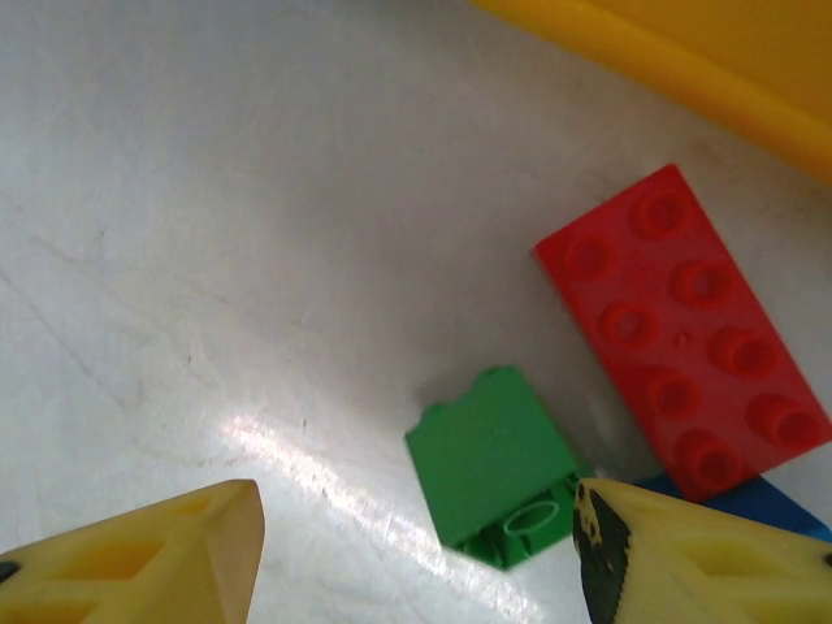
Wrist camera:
- Where should a text box go to avoid covering the red lego at [680, 332], left or right?
= left
- Suppose the red lego at [680, 332] is pushed on its right side, camera view. Does it slide toward the green lego at [498, 471]?
= yes
